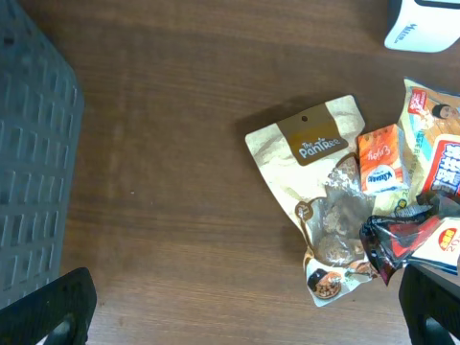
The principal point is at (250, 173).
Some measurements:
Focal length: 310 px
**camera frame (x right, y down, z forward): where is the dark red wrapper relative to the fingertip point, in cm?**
(16.9, 3.9, 24.8)

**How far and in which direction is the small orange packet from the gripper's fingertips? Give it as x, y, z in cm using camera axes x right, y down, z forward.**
(15.3, -4.8, 25.9)

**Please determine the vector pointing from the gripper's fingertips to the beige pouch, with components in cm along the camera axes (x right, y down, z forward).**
(7.4, -5.8, 27.2)

